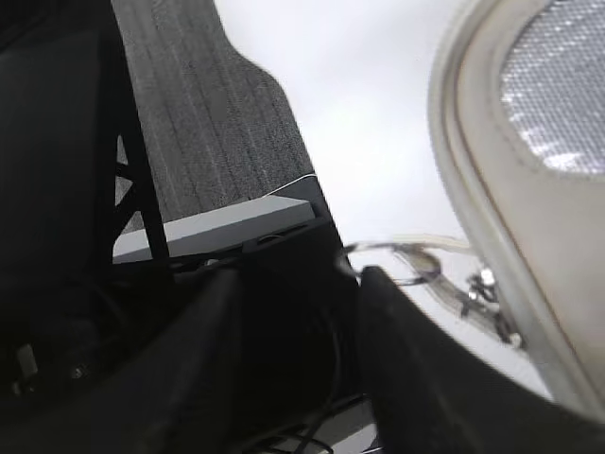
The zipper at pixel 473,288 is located 15.5 cm from the end effector's fingertips.
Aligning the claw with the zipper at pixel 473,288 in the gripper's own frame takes 9.3 cm right and 6.6 cm down.
